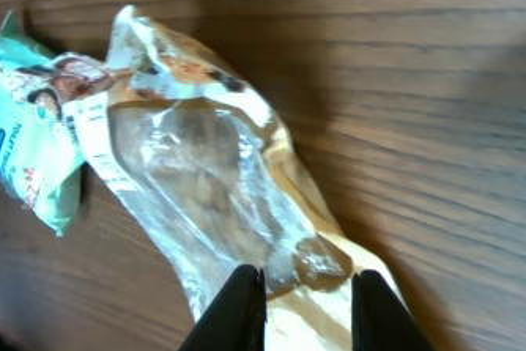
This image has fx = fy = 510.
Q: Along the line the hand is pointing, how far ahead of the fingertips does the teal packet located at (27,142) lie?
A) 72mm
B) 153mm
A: B
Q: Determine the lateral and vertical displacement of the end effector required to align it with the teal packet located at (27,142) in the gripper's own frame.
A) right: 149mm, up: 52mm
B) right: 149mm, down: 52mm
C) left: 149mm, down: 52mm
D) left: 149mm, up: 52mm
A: C
